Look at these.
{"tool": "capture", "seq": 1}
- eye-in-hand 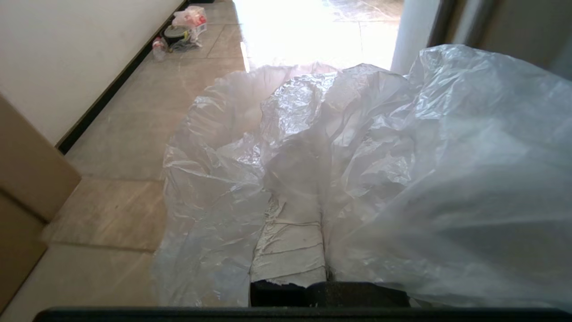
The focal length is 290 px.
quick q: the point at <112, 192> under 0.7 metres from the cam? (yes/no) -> No.
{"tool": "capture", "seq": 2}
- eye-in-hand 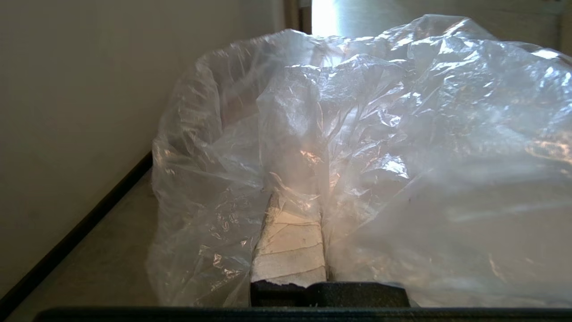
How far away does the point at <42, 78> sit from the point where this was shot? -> Roughly 0.642 metres.
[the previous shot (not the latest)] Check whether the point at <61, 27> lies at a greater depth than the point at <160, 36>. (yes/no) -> No.
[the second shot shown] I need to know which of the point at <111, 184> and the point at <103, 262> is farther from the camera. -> The point at <111, 184>.
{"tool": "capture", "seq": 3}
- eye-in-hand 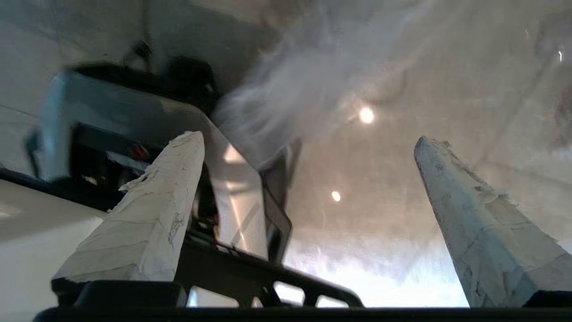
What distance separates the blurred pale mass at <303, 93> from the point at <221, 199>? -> Roughly 0.297 metres.
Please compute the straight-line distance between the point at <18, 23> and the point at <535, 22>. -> Roughly 1.137 metres.
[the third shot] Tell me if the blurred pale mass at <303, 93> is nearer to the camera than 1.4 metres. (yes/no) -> Yes.
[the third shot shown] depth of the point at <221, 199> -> Roughly 0.530 metres.
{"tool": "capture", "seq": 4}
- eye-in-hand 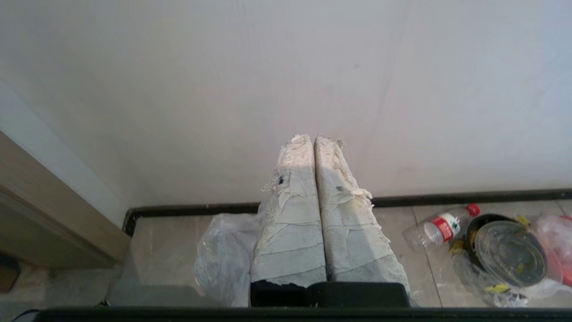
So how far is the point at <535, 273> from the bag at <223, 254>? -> Roughly 0.709 metres.
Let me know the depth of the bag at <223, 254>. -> Roughly 0.535 metres.
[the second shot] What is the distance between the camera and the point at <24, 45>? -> Roughly 0.653 metres.
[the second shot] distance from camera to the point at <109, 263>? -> Roughly 0.811 metres.
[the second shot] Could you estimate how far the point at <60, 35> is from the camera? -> Roughly 0.710 metres.
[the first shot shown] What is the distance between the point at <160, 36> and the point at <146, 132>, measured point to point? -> Roughly 0.881 metres.
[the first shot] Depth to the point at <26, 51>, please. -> Roughly 0.976 metres.
